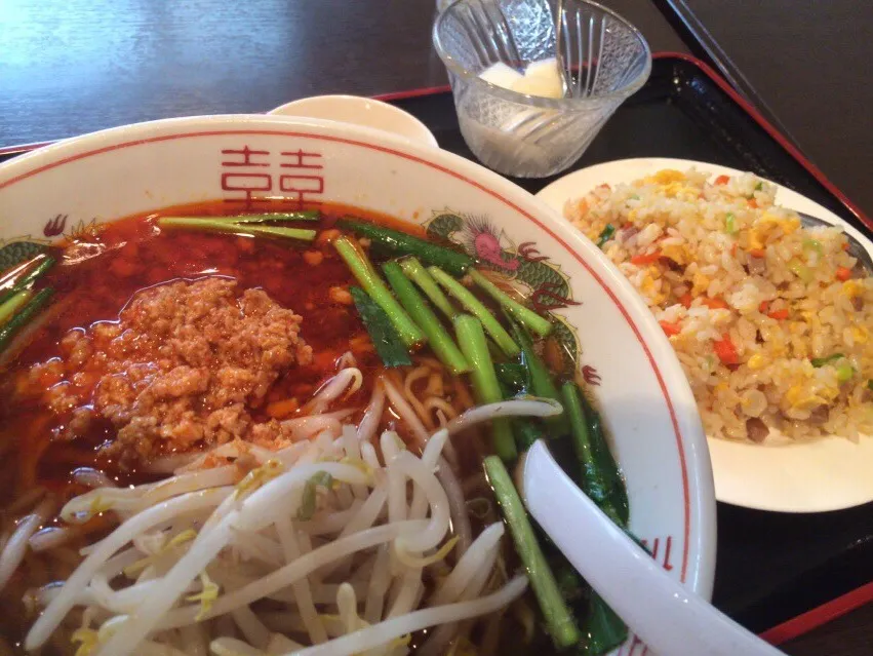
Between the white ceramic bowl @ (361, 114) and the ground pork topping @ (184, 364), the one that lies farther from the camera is the white ceramic bowl.
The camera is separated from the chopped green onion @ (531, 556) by 6.9 in.
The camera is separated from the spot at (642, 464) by 7.3 in.
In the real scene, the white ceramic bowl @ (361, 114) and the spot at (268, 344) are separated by 5.1 in, point to point.
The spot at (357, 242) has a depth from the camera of 9.1 in.
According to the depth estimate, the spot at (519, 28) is 13.1 in from the camera.
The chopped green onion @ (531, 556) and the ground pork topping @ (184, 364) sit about 3.9 in from each other.
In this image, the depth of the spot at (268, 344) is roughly 8.0 in.
